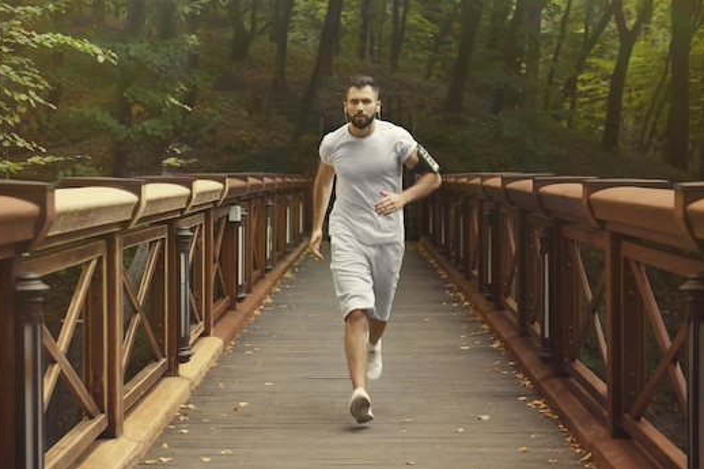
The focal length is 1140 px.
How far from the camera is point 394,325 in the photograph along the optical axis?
10.8 meters

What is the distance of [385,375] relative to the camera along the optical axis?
810 centimetres

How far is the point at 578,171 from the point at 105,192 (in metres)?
29.5

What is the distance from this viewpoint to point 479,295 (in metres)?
11.9

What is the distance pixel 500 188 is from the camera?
951 centimetres

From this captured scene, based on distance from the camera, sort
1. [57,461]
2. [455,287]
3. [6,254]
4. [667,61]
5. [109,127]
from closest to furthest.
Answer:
[6,254] → [57,461] → [455,287] → [109,127] → [667,61]

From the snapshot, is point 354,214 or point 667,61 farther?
point 667,61

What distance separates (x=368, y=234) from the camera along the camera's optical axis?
6796mm

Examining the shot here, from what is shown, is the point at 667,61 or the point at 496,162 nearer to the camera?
the point at 496,162

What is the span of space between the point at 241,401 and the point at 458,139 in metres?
25.4

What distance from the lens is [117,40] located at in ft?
61.2

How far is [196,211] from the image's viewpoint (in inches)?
326

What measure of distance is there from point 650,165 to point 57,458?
30.8 metres

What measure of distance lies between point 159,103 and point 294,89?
66.3 feet

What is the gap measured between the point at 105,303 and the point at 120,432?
2.26 feet

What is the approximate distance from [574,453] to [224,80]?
33.4 metres

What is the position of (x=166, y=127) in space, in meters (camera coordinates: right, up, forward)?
(-2.91, 1.68, 17.96)

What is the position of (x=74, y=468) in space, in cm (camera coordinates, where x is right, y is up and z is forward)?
(-117, -98, 482)

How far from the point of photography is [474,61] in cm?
3394

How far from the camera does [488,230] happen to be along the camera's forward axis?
11.3m

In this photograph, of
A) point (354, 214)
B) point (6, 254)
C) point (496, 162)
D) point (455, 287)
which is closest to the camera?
point (6, 254)

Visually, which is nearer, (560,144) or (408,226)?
(408,226)

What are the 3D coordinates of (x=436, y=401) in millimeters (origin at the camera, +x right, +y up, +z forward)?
(528, -1040, 7117)
